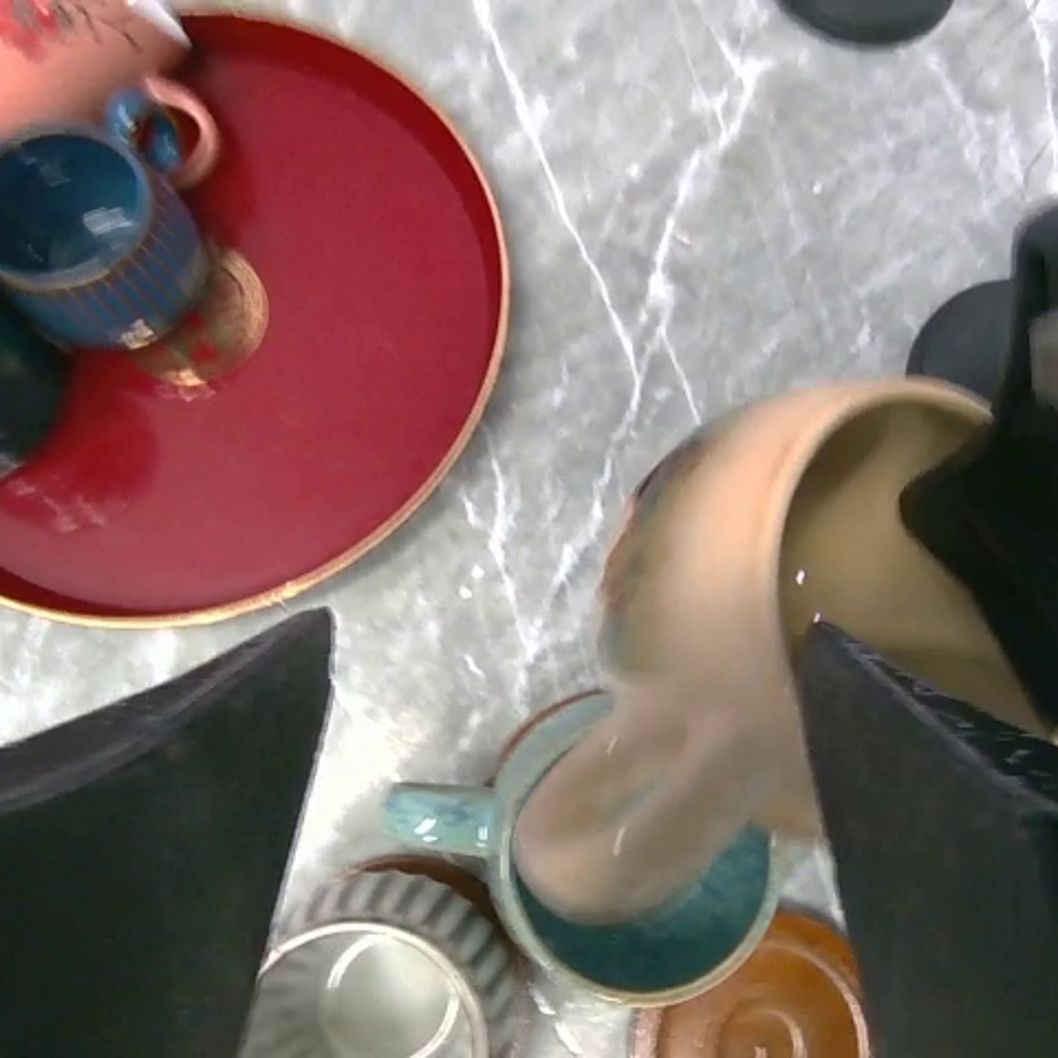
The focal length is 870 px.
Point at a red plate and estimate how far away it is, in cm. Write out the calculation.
Pixel: (219, 468)
Endpoints: (85, 623), (412, 89)
Size in pixels = √((412 - 85)² + (623 - 89)²) = 626 px
Actual size ≈ 28.5 cm
Depth = focal length × actual size / size in pixels = 870 × 28.5 / 626 = 39.6 cm
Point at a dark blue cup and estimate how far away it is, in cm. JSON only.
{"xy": [111, 285], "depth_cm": 34.4}
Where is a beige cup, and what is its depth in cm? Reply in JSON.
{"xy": [763, 530], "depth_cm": 15.5}
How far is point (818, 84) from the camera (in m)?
0.457
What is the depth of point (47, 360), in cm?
37.3
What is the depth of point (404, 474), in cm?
39.1
